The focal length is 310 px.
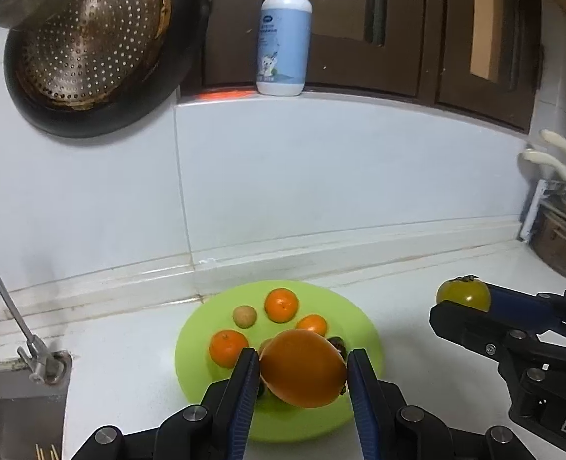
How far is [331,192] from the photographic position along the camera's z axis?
40.6 centimetres

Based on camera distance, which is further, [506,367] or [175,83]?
[175,83]

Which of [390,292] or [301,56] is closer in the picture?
[301,56]

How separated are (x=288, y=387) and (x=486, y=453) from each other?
7.5 centimetres

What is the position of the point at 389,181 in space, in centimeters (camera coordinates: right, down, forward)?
(15.4, -7.4, 42.6)

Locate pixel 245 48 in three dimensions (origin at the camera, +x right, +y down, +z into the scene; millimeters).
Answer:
(-52, -239, 347)

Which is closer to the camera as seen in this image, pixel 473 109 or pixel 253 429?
pixel 253 429

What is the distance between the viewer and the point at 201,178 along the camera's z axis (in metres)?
0.345

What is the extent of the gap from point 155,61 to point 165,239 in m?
0.213

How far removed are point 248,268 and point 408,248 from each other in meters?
0.265

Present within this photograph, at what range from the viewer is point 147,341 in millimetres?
326

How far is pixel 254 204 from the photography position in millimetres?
381

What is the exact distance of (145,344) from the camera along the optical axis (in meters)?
0.321

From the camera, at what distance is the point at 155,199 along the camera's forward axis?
13.27 inches

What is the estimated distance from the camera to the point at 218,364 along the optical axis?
0.284 m

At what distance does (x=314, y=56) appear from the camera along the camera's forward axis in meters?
0.380

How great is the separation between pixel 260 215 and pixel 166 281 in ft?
0.487

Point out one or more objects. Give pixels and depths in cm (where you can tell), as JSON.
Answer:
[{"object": "large orange fruit", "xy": [304, 369], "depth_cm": 10.6}, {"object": "black pan", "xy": [98, 41]}, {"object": "green plate", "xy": [197, 340], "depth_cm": 31.0}, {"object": "small tan fruit", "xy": [245, 316], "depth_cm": 33.5}, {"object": "soap bottle", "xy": [284, 37], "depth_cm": 30.1}]
